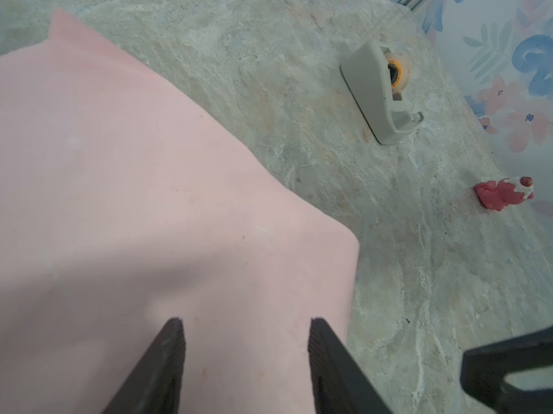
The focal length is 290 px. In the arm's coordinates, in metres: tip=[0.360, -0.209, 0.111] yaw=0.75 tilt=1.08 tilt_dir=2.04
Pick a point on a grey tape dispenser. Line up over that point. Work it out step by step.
Grey tape dispenser: at (379, 96)
Going straight down, the gripper lands at: (219, 338)
Offset right in the picture: about 0.218 m
Offset up in the picture: about 0.248 m
Picture right, in the arm's axes = (cos(yaw), sin(yaw)) = (cos(0.75), sin(0.75)) = (0.732, 0.682)
Picture up, in the arm's axes = (-sin(yaw), cos(yaw)) = (-0.682, 0.732)
Move = offset right * picture right + offset up * picture up = 0.218 * (0.732, 0.682) + 0.248 * (-0.682, 0.732) = (-0.010, 0.330) m
New position = tip + move = (0.360, -0.209) + (-0.010, 0.330) = (0.350, 0.121) m
Distance to move = sqrt((-0.010)^2 + 0.330^2) = 0.330 m
Lined up already (within 0.02 m)? 0.330 >= 0.02, so no
